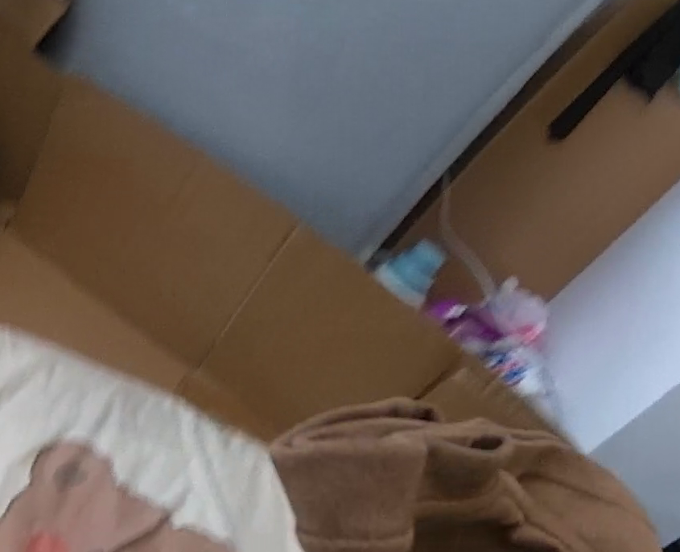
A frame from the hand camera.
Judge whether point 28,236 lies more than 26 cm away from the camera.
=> Yes
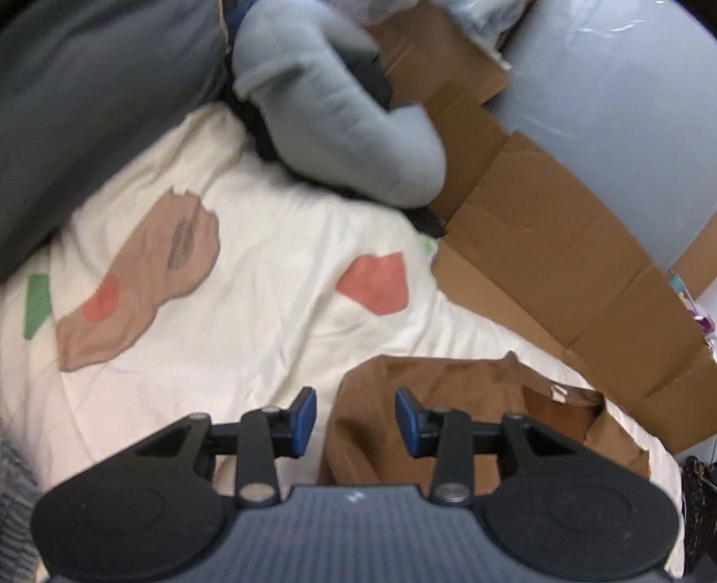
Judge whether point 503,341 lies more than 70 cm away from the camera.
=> No
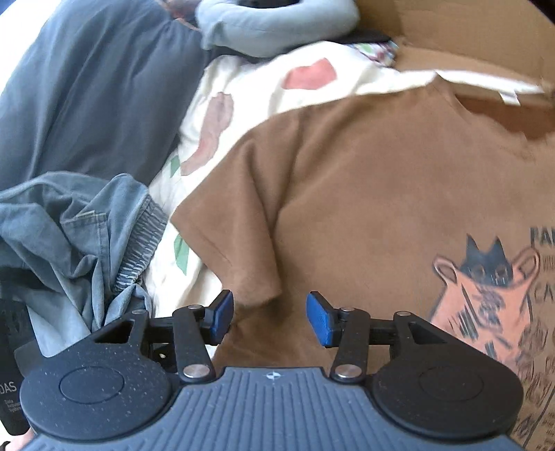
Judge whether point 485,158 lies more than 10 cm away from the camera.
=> Yes
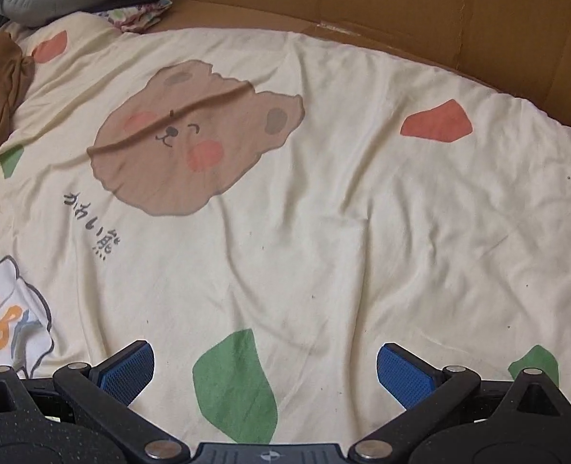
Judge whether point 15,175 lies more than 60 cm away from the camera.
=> No
